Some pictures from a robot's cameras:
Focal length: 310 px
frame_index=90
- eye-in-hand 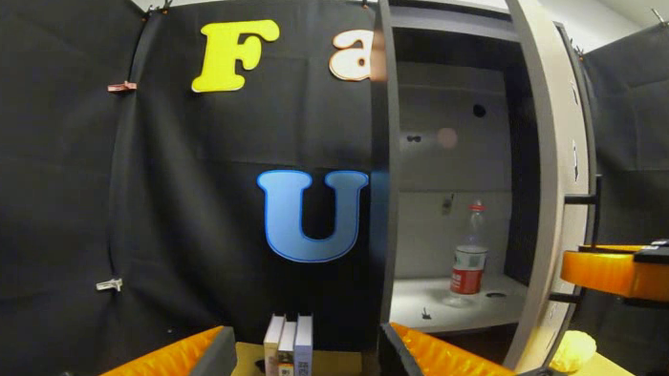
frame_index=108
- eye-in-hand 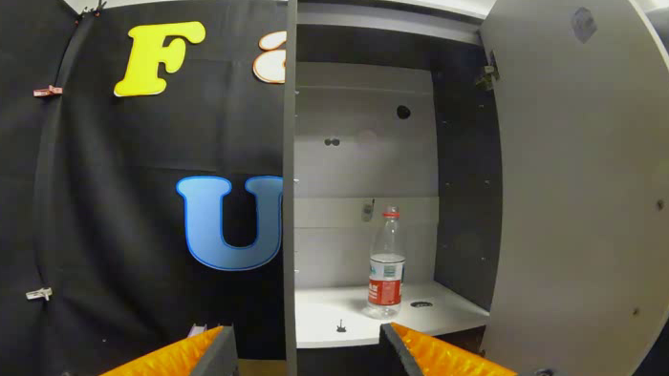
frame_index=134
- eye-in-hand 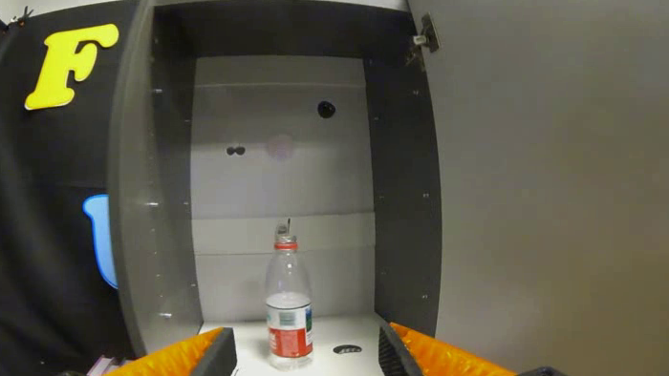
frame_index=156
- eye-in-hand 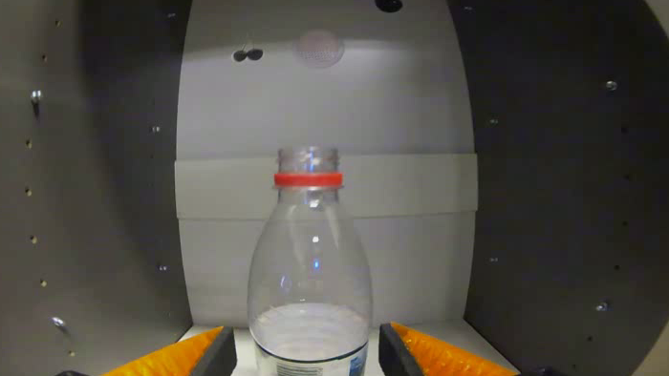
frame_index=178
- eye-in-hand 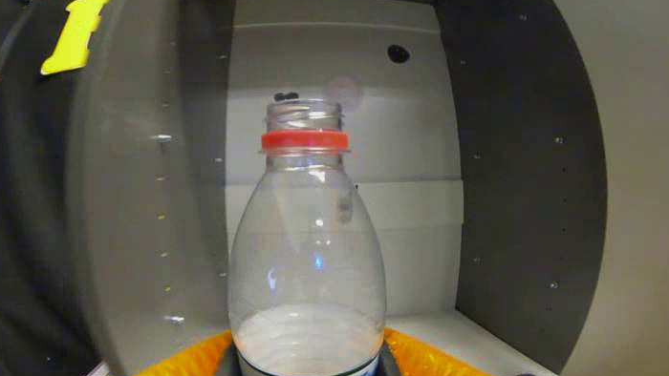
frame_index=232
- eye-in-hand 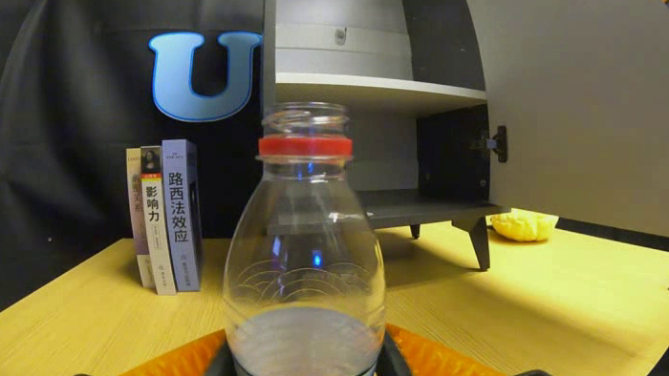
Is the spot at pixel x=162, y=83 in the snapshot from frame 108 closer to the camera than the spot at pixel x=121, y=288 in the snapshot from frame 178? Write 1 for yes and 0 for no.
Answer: 0
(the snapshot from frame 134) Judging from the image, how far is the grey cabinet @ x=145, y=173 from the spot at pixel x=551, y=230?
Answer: 43.0 cm
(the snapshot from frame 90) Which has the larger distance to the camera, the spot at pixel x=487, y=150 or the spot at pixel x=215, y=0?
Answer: the spot at pixel x=215, y=0
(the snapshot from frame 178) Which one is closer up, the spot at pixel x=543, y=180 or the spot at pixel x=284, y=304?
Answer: the spot at pixel x=284, y=304
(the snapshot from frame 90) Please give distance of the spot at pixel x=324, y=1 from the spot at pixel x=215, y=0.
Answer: 42.9 cm
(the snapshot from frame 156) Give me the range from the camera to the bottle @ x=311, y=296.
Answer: 13.2 cm
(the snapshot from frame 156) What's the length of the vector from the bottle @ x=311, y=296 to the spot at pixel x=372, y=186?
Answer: 21.6 cm
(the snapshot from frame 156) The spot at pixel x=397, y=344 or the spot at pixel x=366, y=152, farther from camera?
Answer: the spot at pixel x=366, y=152
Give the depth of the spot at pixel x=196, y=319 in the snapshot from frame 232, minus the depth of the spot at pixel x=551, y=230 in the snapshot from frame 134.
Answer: 13.8 cm
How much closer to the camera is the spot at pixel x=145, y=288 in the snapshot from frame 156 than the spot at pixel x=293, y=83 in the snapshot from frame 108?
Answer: 17.5 cm
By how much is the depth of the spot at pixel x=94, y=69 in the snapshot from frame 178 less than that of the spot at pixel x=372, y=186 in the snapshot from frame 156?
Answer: 21.2 cm
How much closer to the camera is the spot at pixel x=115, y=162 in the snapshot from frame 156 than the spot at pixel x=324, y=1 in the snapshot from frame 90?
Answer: 74.9 cm
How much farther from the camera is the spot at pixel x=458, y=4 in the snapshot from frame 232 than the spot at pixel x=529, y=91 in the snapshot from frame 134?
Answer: 25.7 cm
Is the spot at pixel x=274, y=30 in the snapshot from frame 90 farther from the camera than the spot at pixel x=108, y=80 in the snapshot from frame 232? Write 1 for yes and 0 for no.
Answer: 1
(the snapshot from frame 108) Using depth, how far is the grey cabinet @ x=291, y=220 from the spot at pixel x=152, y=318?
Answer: 74.0 cm
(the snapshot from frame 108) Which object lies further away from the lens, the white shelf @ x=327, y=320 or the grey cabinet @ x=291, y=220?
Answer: the white shelf
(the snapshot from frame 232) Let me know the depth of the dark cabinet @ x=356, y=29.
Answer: 67.0 cm
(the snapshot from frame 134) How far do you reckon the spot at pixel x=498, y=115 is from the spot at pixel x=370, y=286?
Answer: 49.1 cm
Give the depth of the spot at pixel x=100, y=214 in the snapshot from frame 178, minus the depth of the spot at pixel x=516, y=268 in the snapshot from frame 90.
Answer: -53.0 cm
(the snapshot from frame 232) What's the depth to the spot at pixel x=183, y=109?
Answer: 71.7 cm
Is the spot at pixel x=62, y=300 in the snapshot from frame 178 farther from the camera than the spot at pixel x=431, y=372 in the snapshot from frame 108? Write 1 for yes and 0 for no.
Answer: 1
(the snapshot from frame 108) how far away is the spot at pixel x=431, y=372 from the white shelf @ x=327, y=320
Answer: 47.1 cm
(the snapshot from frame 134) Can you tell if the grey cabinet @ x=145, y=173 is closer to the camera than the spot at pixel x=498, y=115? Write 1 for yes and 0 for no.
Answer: 0
